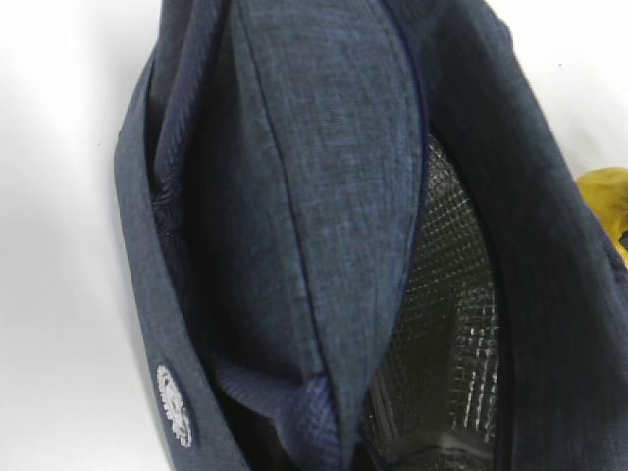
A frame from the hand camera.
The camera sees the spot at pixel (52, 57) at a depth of 31 centimetres.
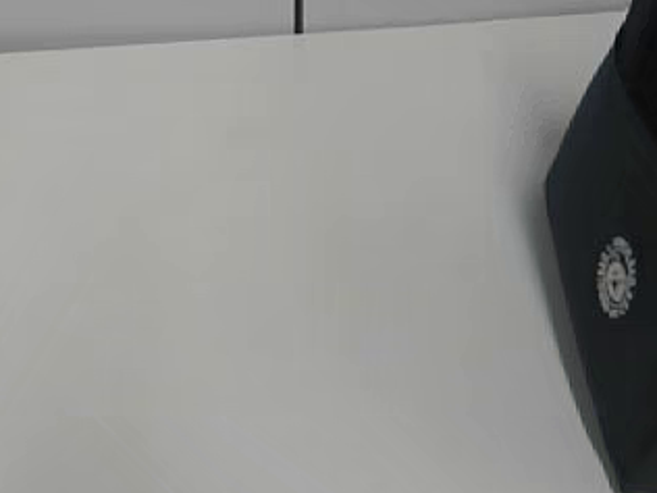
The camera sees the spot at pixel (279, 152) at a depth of 61 centimetres.
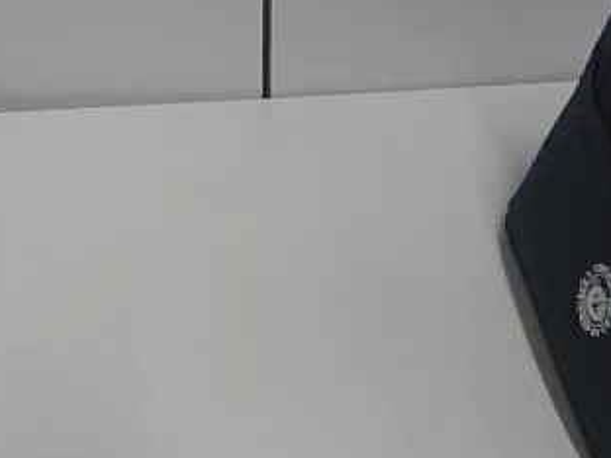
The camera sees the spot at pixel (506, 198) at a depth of 63 centimetres.
